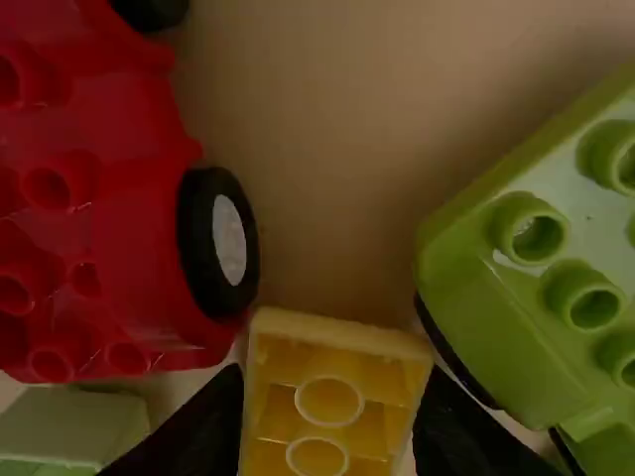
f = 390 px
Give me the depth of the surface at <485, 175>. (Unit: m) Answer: The depth is 0.063 m.
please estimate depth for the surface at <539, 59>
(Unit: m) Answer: I'd estimate 0.068 m.
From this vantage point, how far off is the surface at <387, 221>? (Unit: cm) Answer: Maybe 8.2 cm.
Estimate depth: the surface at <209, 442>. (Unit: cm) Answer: 6.8 cm or so.
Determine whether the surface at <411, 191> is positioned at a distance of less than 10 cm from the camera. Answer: Yes
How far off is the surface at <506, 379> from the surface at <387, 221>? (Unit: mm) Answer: My estimate is 37 mm.
